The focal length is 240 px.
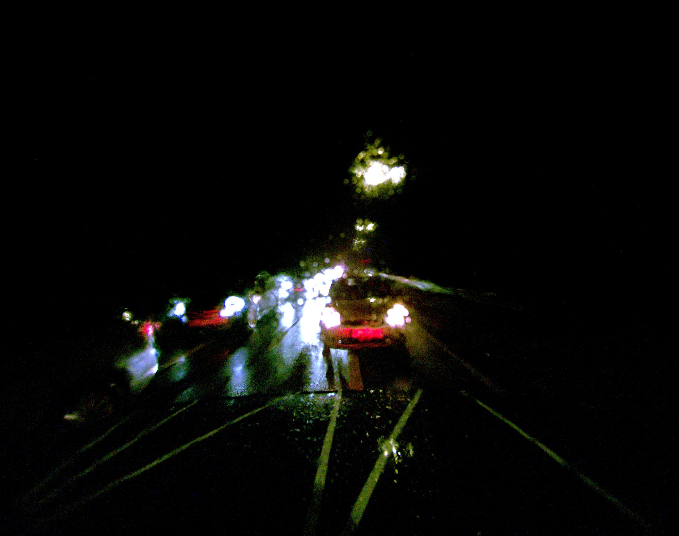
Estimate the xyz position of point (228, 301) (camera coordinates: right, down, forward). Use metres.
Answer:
(-2.78, 0.75, 5.87)

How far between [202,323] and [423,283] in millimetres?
8899

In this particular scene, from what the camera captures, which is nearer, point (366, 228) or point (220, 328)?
point (220, 328)

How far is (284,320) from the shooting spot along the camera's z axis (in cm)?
804

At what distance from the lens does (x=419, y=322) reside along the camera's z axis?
22.9ft

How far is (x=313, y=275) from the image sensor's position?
50.0ft

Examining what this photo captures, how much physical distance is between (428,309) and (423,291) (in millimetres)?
3065

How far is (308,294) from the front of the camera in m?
13.6

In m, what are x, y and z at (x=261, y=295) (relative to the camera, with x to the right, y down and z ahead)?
(-2.36, 0.73, 7.07)

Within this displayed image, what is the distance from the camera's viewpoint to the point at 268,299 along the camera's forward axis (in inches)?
306

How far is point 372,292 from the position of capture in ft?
20.0

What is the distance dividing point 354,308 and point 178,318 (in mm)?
4360

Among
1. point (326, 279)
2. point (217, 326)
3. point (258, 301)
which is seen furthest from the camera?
point (326, 279)

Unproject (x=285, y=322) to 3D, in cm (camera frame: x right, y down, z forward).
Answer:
(-178, 168, 768)

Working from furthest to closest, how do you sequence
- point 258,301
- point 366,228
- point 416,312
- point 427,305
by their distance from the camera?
point 366,228 > point 427,305 > point 416,312 > point 258,301

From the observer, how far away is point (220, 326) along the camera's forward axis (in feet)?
18.3

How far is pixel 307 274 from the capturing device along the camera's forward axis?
13737mm

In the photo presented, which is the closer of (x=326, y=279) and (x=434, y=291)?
(x=434, y=291)

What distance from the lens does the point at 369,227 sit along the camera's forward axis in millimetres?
51805

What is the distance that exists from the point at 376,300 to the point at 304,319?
325 centimetres

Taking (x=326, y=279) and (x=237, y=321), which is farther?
(x=326, y=279)

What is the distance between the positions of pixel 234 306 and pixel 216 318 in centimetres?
51

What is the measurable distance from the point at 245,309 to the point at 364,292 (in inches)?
121
